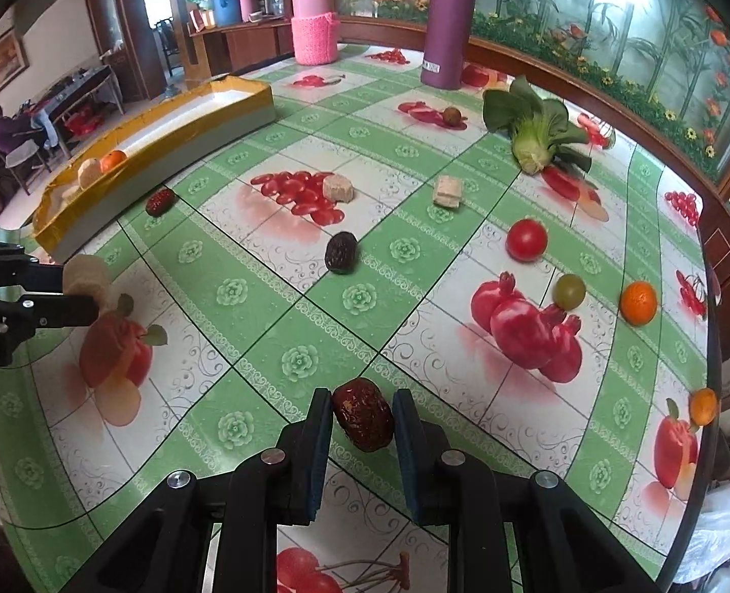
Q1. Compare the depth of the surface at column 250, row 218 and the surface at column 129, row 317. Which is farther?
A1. The surface at column 250, row 218.

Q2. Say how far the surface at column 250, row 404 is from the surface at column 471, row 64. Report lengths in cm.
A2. Approximately 57.5cm.

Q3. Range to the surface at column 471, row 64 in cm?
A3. Approximately 40.3cm.

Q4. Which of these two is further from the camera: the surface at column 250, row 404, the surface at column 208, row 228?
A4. The surface at column 208, row 228.

